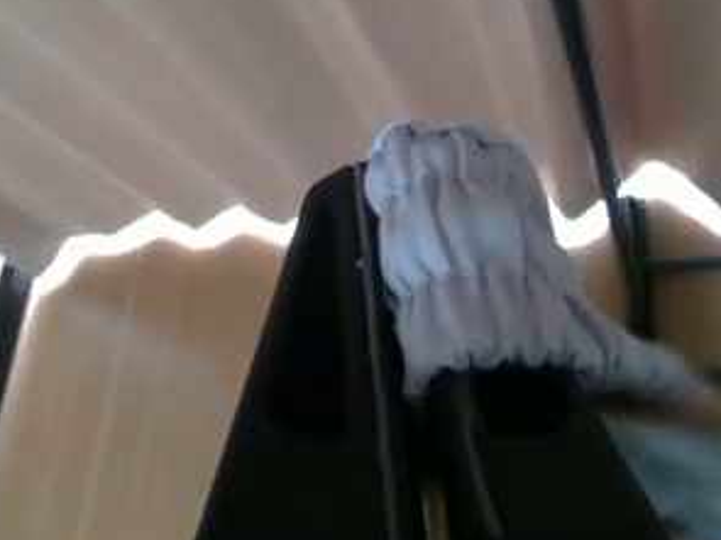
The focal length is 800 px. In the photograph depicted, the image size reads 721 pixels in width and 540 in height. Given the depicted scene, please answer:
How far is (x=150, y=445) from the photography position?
145.6 centimetres

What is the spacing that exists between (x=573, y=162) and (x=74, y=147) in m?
0.791

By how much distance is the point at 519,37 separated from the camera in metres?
0.958

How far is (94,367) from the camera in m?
1.564

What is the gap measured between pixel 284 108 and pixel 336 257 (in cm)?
108.1

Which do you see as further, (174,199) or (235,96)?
(174,199)

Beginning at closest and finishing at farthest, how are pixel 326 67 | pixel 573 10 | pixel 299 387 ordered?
pixel 299 387 < pixel 573 10 < pixel 326 67

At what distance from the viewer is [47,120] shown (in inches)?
47.07

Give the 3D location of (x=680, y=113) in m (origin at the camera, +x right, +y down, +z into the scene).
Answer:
(0.434, -0.215, 1.099)

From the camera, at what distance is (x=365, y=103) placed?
3.642ft

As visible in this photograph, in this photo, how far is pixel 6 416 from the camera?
62.50 inches

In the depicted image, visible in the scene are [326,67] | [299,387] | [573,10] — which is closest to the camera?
[299,387]

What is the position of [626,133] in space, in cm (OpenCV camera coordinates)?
(38.7, -20.1, 117.7)

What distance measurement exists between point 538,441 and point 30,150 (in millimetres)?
1357

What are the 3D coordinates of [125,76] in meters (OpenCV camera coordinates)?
(-0.328, -0.268, 1.080)

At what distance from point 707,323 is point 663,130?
0.293 m

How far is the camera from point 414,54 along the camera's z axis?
988mm

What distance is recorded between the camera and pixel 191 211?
58.85 inches

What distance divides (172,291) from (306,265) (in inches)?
59.71

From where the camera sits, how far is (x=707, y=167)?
1.202m

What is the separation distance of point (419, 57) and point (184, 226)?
2.332ft

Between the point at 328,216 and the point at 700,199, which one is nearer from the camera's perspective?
the point at 328,216

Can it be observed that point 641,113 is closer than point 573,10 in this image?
No
